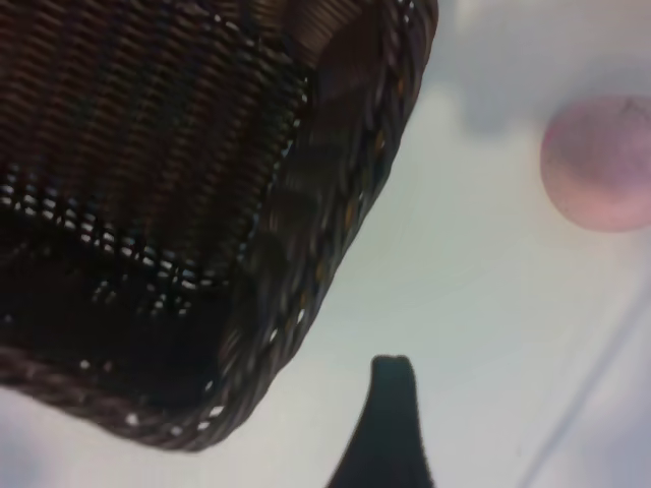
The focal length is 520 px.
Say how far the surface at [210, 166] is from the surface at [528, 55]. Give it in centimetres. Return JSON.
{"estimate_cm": 19.1}
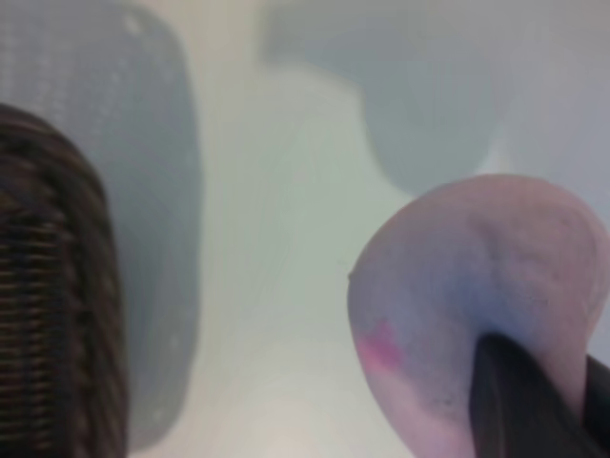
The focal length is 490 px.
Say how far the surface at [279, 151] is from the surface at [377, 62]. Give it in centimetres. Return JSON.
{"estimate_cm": 7.3}
